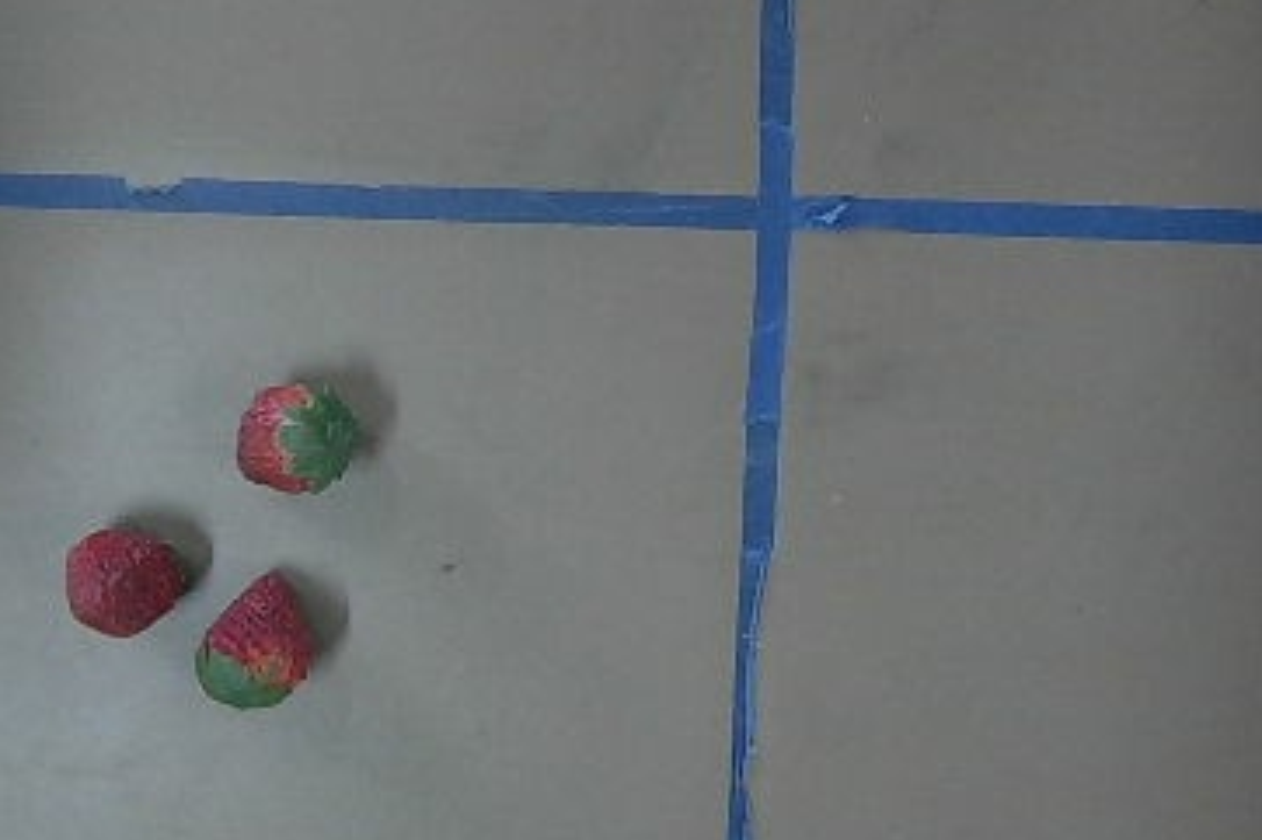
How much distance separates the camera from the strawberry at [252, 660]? Approx. 45.1 centimetres.
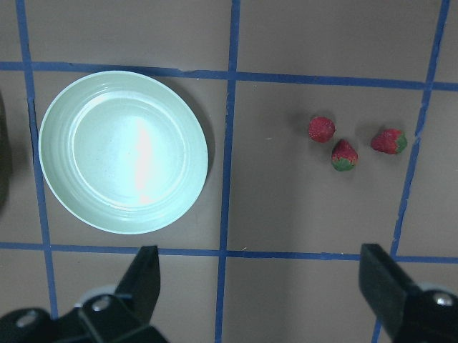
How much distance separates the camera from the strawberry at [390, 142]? Approx. 39.4 centimetres.
